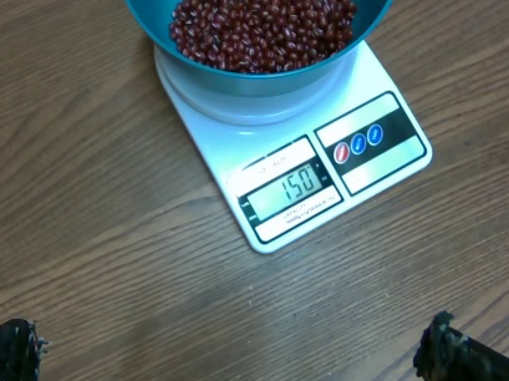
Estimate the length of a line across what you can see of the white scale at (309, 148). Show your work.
Physical size ≈ 15.1 cm
Edges: (203, 156), (377, 60)
Size in the image = √((377 − 203)² + (156 − 60)²) = 199 px
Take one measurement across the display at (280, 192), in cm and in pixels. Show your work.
Physical size ≈ 5.1 cm
Edges: (254, 208), (315, 174)
Size in the image = √((315 − 254)² + (208 − 174)²) = 70 px
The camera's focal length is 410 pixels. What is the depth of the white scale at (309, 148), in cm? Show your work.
Depth = focal length × physical size ÷ size in the image = 410 × 15.1 ÷ 199 = 31.1 cm
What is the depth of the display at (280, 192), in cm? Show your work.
Depth = focal length × physical size ÷ size in the image = 410 × 5.1 ÷ 70 = 29.9 cm
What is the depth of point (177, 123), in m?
0.324
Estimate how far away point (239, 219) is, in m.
0.288
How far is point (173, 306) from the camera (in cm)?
29.4
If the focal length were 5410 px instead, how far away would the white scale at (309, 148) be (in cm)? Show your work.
Depth = focal length × physical size ÷ size in the image = 5410 × 15.1 ÷ 199 = 410.5 cm
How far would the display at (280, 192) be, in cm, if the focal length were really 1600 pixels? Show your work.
Depth = focal length × physical size ÷ size in the image = 1600 × 5.1 ÷ 70 = 116.6 cm
